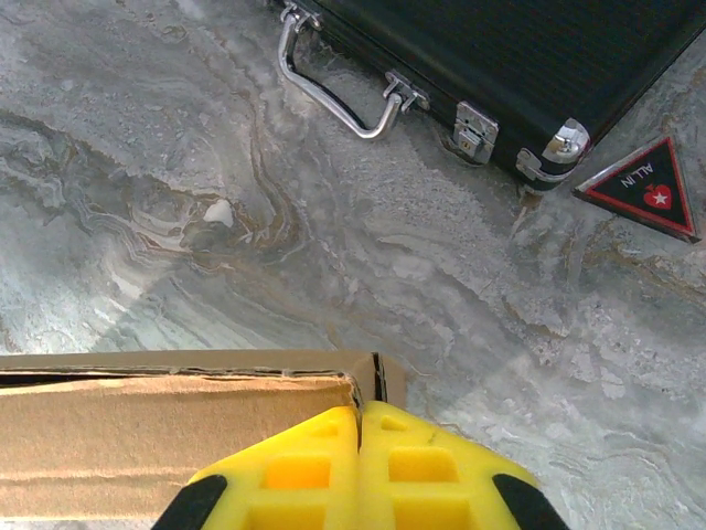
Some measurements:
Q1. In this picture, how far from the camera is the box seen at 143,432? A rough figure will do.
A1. It's 0.12 meters away.

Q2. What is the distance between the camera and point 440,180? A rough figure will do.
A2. Close to 0.27 meters.

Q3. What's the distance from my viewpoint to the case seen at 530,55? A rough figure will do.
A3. Depth: 0.21 meters.

